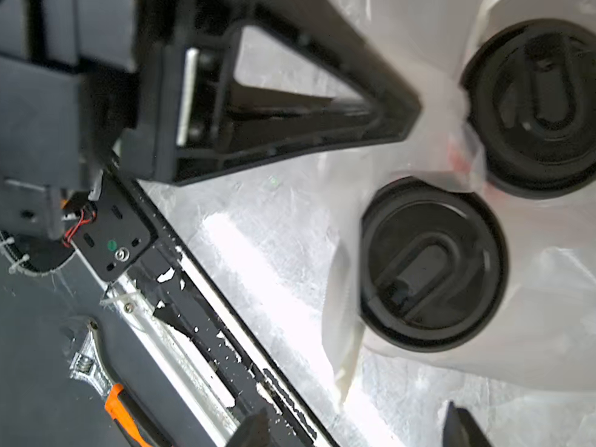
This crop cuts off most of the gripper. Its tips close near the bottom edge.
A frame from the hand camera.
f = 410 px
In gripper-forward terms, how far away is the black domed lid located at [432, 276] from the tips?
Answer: 0.111 m
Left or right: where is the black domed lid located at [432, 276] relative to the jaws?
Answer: right
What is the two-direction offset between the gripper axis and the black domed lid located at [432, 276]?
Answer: right by 0.042 m; down by 0.038 m
